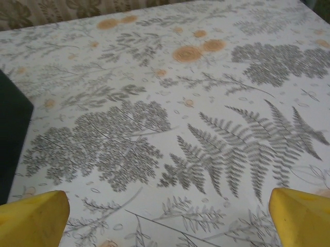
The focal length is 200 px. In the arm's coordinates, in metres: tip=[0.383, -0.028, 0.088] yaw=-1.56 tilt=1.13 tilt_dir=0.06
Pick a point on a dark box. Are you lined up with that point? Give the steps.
Dark box: at (10, 139)
Where the gripper would land if lowered vertically: (179, 232)
Offset right in the image ≈ -0.159 m
Offset up in the image ≈ 0.083 m
Image right, in the arm's axes = (cos(yaw), sin(yaw)) = (cos(-1.56), sin(-1.56)) = (0.011, -1.000)
Image up, in the arm's axes = (-sin(yaw), cos(yaw)) = (1.000, 0.011)
Move = offset right * image right + offset up * image up = -0.159 * (0.011, -1.000) + 0.083 * (1.000, 0.011) = (0.081, 0.160) m
New position = tip + move = (0.383, -0.028) + (0.081, 0.160) = (0.464, 0.132) m
Length of the move = sqrt(0.081^2 + 0.160^2) = 0.179 m
Lined up (within 0.02 m)? 0.179 >= 0.02, so no
